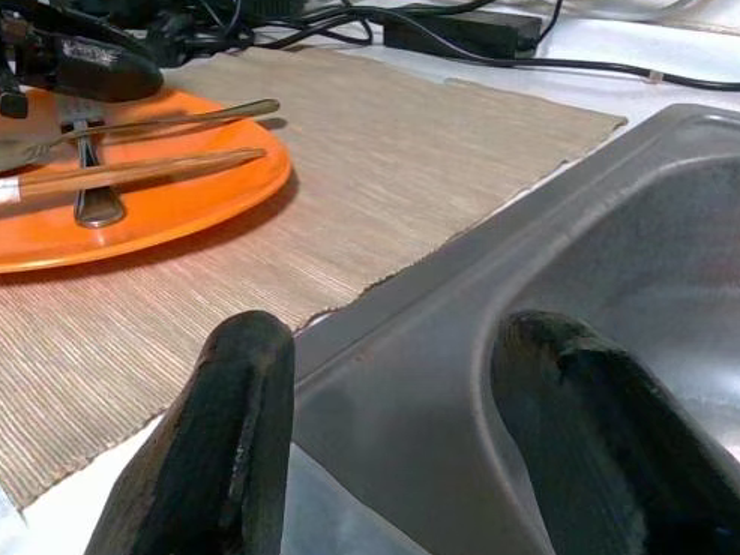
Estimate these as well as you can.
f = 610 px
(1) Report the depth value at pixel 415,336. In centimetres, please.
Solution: Around 20.1 cm.
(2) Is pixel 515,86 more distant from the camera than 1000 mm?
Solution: no
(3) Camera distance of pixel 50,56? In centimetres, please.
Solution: The depth is 29.7 cm.
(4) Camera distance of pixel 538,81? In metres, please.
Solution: Close to 0.470 m.
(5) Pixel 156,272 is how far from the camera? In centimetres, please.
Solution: I'd say 23.5 cm.
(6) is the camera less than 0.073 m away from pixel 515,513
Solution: no
